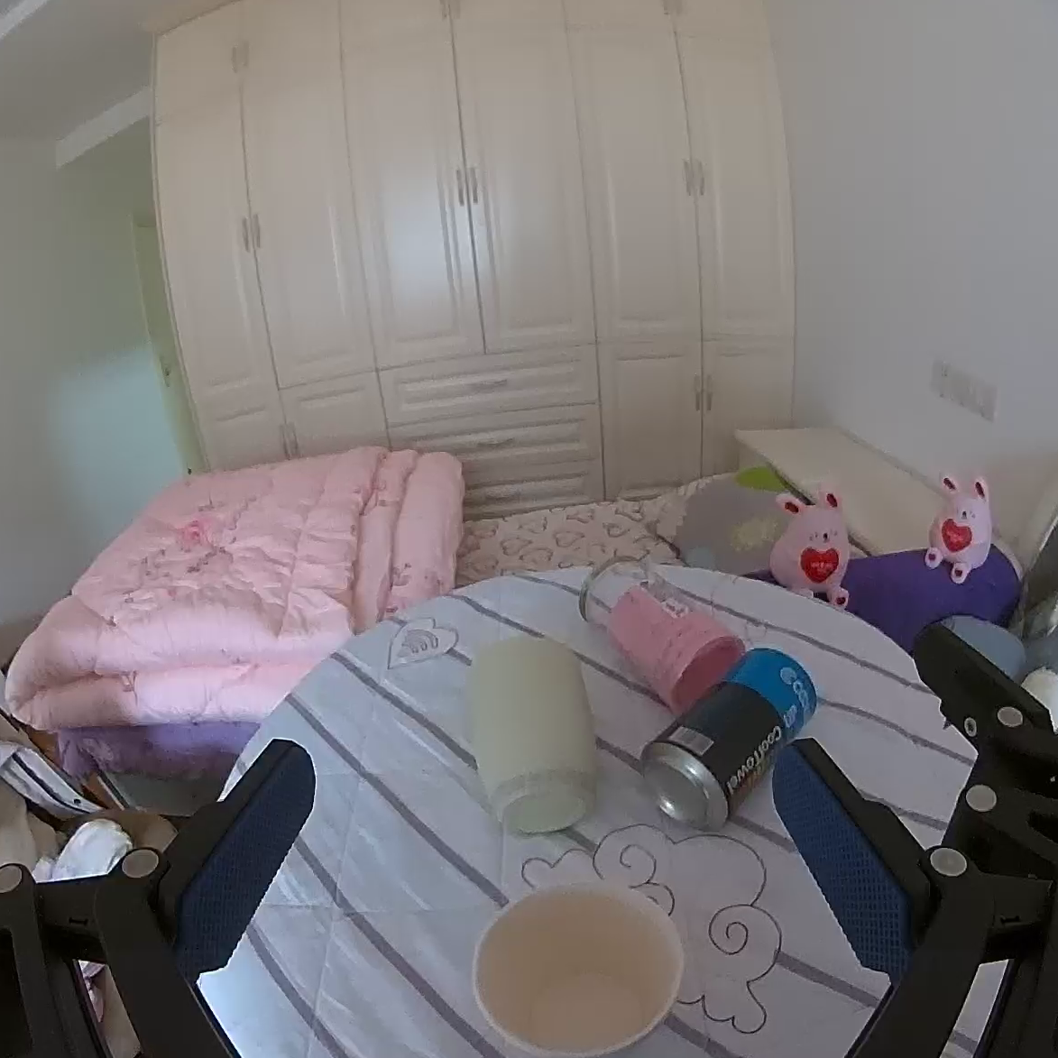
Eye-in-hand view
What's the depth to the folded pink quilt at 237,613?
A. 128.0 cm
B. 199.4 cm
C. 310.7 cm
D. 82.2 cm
D
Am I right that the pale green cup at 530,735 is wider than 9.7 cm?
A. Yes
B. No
B
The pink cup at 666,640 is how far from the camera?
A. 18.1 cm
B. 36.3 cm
B
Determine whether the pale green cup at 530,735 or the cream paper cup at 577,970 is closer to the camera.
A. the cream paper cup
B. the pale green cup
A
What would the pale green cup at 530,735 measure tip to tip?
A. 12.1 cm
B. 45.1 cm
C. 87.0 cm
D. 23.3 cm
A
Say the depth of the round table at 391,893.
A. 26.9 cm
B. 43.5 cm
A
